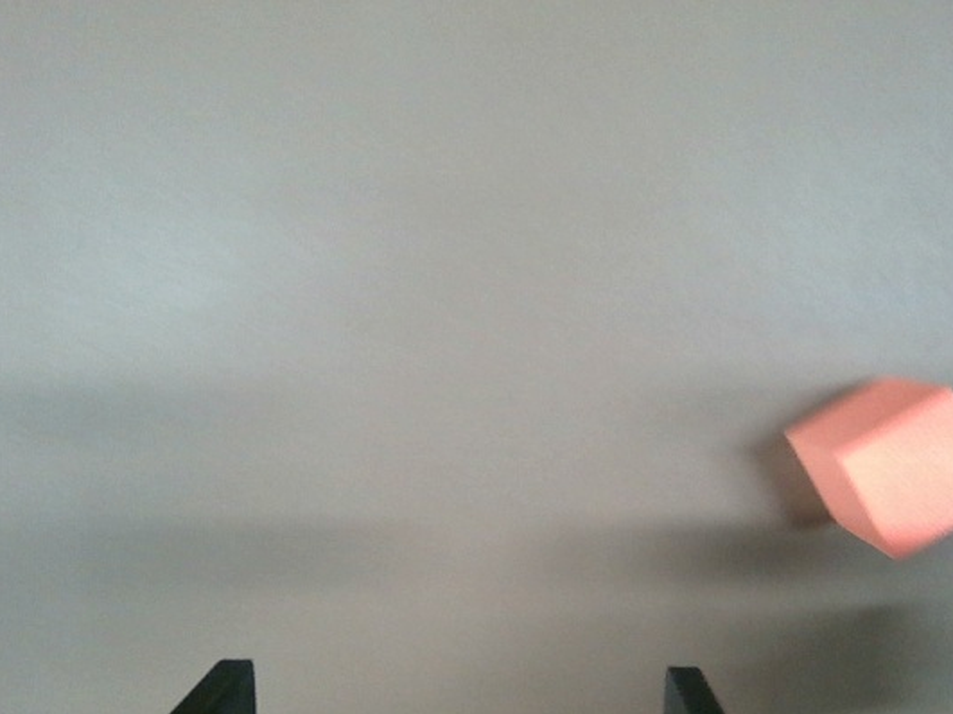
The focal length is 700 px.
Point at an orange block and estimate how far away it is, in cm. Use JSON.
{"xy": [896, 458], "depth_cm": 30.9}
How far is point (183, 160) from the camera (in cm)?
35.7
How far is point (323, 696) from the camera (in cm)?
40.5
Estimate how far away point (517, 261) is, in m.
0.36
